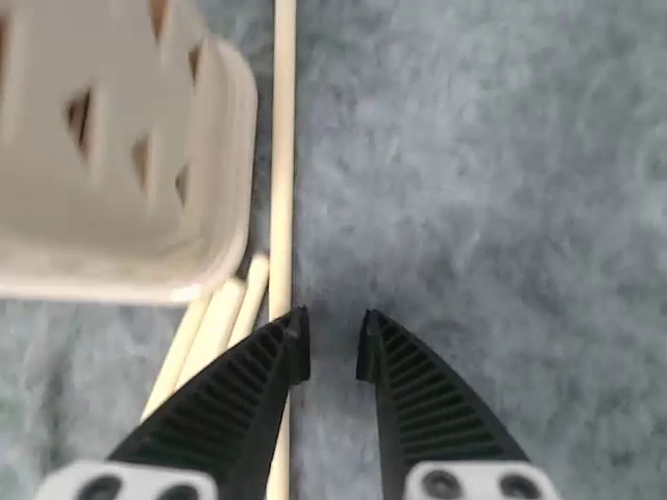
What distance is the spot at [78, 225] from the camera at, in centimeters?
7.2 cm

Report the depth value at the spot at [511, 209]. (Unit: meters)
0.124 m

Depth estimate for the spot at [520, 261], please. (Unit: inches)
4.8 in

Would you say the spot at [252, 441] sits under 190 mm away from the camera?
yes

